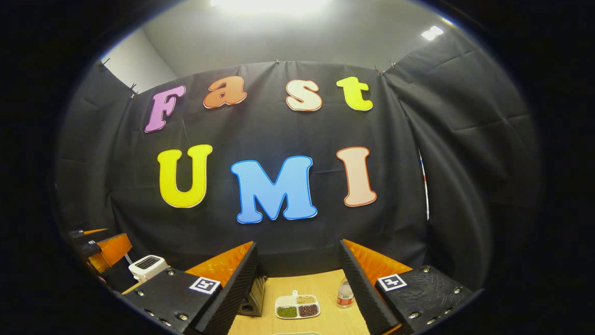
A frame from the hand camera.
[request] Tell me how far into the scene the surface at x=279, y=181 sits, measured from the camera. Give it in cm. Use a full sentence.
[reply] The depth of the surface at x=279, y=181 is 61.4 cm.
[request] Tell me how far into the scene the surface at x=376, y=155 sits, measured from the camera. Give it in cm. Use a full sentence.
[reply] The depth of the surface at x=376, y=155 is 67.5 cm.
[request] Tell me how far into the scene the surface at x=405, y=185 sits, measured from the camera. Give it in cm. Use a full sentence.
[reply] The depth of the surface at x=405, y=185 is 64.8 cm.
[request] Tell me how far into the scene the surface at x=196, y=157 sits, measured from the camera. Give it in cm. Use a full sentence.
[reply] The depth of the surface at x=196, y=157 is 58.3 cm.
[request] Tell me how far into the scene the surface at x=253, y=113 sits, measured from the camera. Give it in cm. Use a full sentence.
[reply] The depth of the surface at x=253, y=113 is 64.8 cm.
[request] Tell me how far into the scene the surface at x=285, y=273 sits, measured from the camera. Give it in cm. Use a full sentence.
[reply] The depth of the surface at x=285, y=273 is 59.1 cm.
